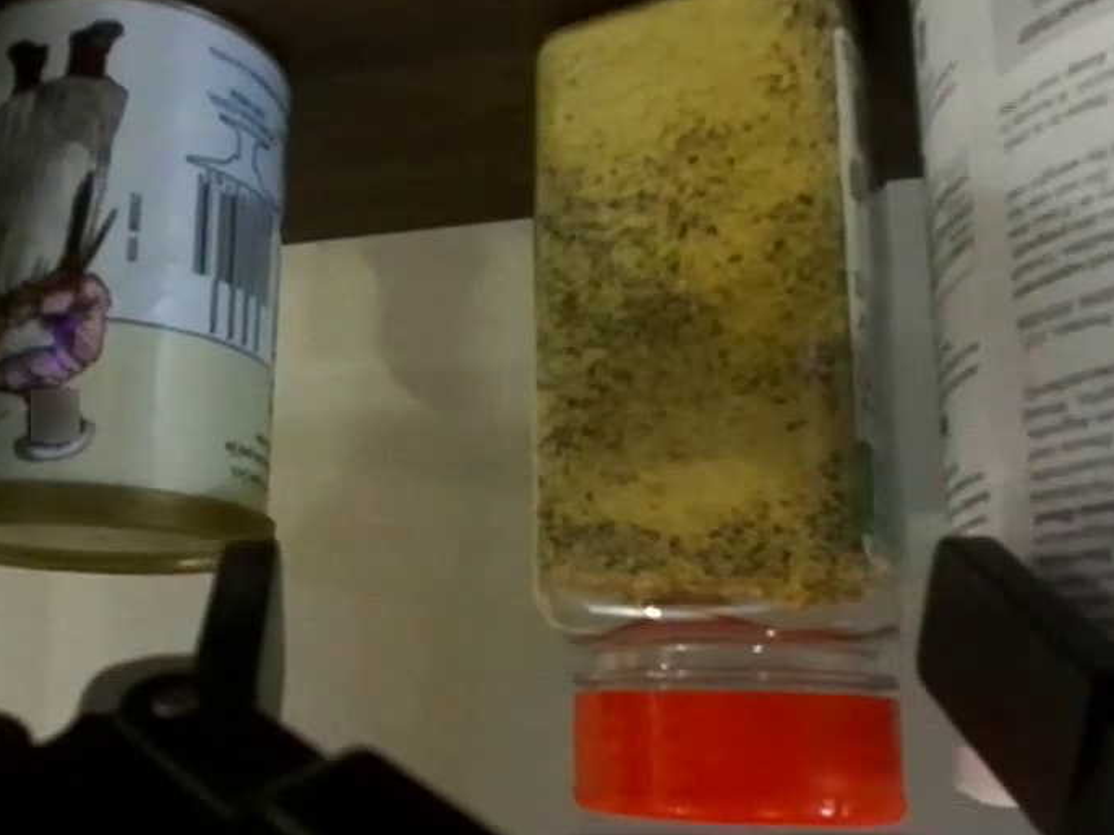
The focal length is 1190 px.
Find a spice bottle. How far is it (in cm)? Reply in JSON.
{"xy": [715, 578], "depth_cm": 18.9}
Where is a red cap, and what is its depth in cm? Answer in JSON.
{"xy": [709, 756], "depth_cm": 18.8}
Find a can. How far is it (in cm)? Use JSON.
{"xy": [111, 291], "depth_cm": 21.2}
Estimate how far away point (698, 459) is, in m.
0.194
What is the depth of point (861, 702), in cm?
18.6
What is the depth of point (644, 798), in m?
0.192
